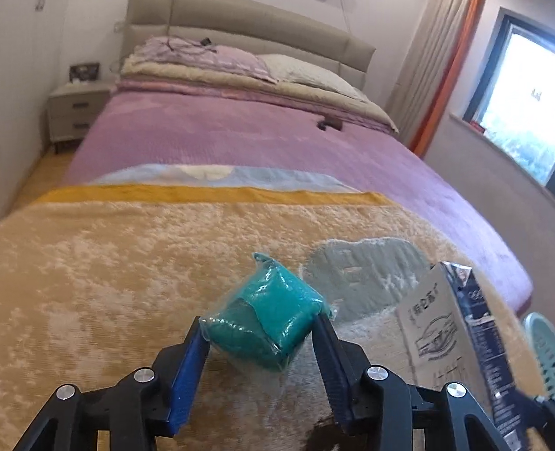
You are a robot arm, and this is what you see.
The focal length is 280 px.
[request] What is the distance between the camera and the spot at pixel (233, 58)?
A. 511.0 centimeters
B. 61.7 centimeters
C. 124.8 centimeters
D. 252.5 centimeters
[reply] C
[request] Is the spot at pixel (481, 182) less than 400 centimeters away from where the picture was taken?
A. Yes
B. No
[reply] A
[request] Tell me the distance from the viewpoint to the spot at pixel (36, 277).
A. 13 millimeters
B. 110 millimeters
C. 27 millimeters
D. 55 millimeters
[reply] B
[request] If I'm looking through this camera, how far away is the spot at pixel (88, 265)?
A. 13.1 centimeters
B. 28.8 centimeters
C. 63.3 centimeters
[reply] A
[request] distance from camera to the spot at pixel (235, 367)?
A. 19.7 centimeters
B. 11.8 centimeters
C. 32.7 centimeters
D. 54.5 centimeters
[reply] B
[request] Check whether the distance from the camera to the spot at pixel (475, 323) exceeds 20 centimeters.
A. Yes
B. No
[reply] B
